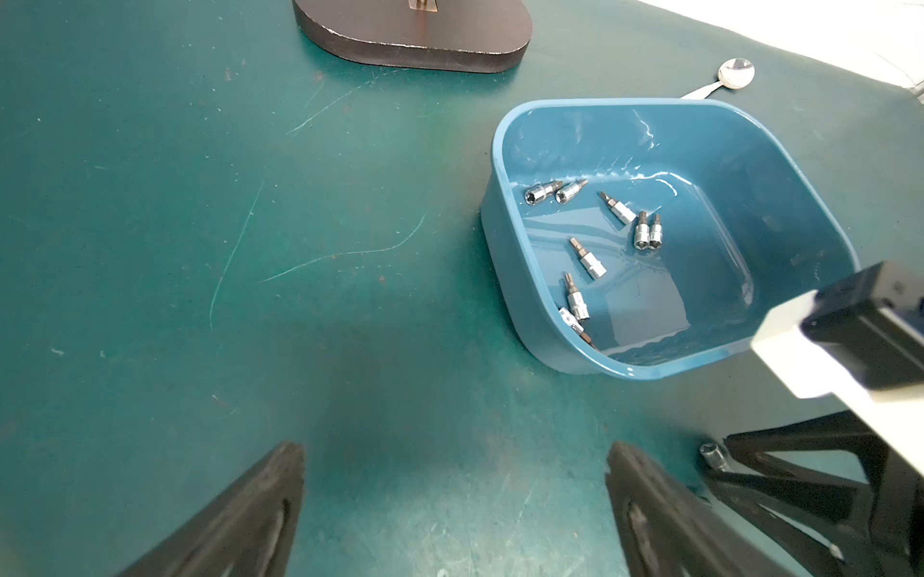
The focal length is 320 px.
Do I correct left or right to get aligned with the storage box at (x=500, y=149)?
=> That's right.
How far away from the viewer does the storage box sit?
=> Close to 7.0 inches.
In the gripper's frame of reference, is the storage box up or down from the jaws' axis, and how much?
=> Target offset 2.7 inches up.
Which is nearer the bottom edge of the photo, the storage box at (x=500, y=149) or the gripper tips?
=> The gripper tips are closer to the bottom edge than the storage box at (x=500, y=149).
